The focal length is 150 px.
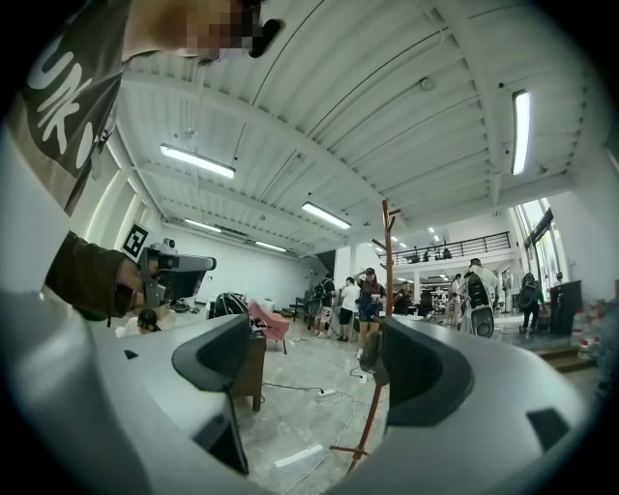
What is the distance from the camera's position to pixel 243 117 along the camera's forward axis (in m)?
1.205

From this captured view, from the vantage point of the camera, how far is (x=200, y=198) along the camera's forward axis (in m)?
3.089

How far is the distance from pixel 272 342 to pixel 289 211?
9.546 ft

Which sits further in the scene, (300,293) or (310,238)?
(300,293)

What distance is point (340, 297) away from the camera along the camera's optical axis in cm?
357.4

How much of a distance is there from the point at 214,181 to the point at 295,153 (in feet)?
6.034

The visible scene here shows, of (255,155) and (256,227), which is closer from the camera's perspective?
(255,155)

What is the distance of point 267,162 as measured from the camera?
2.017 meters

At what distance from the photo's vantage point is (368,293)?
2.390 metres

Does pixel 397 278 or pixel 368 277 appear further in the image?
pixel 397 278

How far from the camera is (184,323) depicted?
2.539 metres

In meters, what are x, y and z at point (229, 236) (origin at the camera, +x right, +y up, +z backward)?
(-2.855, 0.342, -4.816)

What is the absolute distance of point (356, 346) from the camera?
2.832 m

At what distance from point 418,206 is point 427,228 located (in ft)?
1.950

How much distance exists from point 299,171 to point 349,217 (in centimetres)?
166.6

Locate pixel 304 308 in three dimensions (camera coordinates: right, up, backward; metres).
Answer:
(-0.214, -2.281, -5.054)

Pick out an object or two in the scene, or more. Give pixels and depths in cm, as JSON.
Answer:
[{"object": "coat stand", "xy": [389, 281], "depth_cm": 67.3}]

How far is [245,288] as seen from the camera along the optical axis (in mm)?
4896
